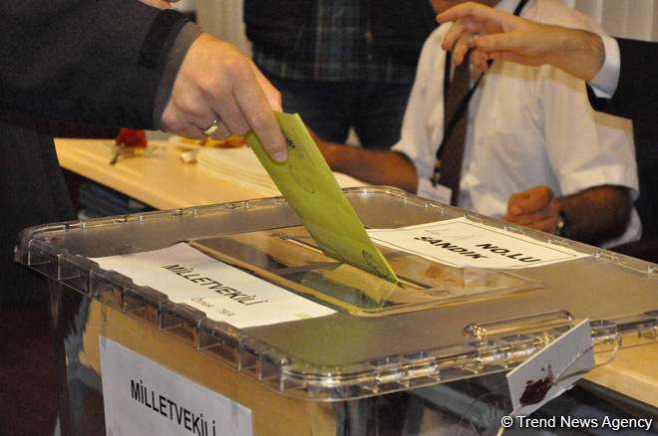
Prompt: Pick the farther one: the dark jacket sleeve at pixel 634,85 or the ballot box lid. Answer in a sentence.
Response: My answer is the dark jacket sleeve.

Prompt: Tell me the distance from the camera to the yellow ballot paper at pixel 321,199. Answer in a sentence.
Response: I'd estimate 1.74 metres.

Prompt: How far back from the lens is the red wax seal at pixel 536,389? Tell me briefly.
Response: Roughly 1.57 metres from the viewpoint.

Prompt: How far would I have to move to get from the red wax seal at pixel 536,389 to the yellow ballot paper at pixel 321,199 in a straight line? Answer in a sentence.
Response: It's about 0.32 metres.

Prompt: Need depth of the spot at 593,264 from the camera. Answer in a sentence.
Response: It's 1.85 metres away.

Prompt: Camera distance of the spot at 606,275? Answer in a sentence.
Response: I'd estimate 1.80 metres.

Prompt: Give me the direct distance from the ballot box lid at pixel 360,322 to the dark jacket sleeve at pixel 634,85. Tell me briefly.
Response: Roughly 1.20 metres.

